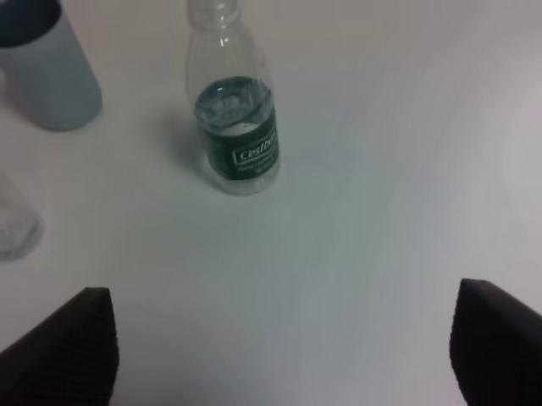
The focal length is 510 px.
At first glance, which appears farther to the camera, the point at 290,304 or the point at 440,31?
the point at 440,31

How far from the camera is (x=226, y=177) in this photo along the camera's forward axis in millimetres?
395

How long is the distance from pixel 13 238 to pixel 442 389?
0.316 meters

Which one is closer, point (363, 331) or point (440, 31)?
point (363, 331)

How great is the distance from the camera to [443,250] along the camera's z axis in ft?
1.215

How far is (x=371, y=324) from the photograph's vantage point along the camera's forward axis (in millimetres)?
343

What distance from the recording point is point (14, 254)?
39.2 centimetres

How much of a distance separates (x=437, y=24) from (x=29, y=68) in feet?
1.256

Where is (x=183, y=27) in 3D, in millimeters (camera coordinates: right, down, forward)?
(-92, -192, 552)

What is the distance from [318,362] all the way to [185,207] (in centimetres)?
16.3

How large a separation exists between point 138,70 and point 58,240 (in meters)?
0.202

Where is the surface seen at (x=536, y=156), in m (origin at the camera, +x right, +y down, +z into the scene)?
(0.214, -0.040, 0.413)

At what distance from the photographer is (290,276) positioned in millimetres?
369

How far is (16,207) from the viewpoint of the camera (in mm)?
377

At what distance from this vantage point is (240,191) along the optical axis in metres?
0.410

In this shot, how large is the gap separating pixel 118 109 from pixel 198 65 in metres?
0.187

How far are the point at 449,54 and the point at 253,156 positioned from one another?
0.243 meters

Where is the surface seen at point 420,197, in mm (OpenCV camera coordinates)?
(118, -7, 400)

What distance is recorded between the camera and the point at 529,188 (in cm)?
39.5

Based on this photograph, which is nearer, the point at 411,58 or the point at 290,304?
the point at 290,304

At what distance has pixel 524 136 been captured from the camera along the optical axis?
42.5 centimetres
